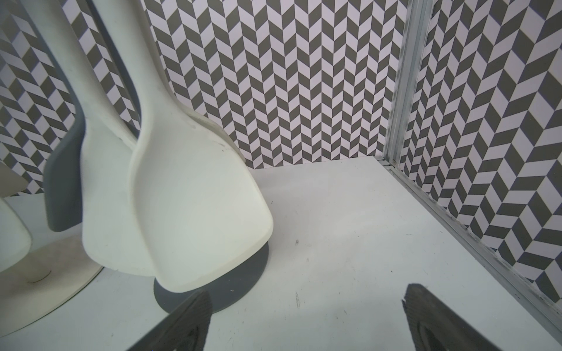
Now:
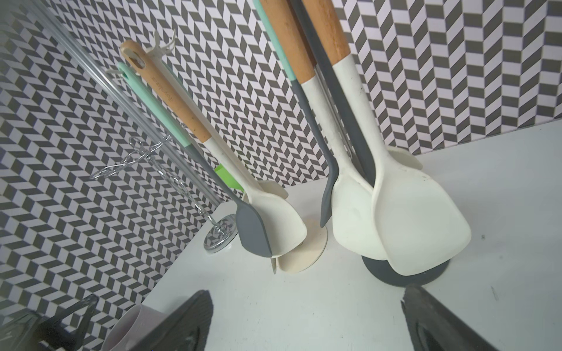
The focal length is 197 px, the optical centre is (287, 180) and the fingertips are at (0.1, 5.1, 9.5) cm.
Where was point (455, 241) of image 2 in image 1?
[253, 237]
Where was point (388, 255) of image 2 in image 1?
[156, 262]
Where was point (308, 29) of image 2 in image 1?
out of view
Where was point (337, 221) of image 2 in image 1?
[92, 217]
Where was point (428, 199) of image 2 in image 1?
[223, 173]
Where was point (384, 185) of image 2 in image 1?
[154, 137]
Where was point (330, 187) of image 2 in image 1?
[75, 149]
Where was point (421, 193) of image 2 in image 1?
[214, 163]
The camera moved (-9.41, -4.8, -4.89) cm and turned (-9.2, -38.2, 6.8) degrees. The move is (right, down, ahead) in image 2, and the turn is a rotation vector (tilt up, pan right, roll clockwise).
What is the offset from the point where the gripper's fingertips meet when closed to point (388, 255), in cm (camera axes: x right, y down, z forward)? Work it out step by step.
In image 1: (156, 262)
Lens distortion: small
Without the rotation = (156, 262) rotated by (9.2, 38.2, -6.8) degrees = (311, 222)
Parallax in x = 311 − 388 = -77 px
Pixels from centre = 311 − 287 = 24 px
Depth = (focal length × move right − pixels from centre × move ahead) ÷ parallax = (197 × (-9.41) − 24 × (-4.89)) ÷ (-77) = (-1853.77 − (-117.36)) ÷ (-77) = -1736.41 ÷ (-77) = 22.6 cm
Right of the camera ≈ 11.7 cm
Down from the camera ≈ 8.0 cm
From the fingertips = (right, down, depth) − fingertips = (11.7, 8.0, 22.6) − (0.1, 5.1, 9.5) = (11.6, 2.9, 13.1) cm
Between the fingers? no
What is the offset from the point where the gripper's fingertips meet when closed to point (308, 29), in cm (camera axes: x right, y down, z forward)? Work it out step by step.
In image 1: out of view, so can't triangulate
Depth by eye ≈ 16.3 cm
Right of the camera ≈ 1.8 cm
Down from the camera ≈ -11.7 cm
From the fingertips = (right, down, depth) − fingertips = (1.8, -11.7, 16.3) − (0.1, 5.1, 9.5) = (1.7, -16.8, 6.8) cm
Between the fingers? no
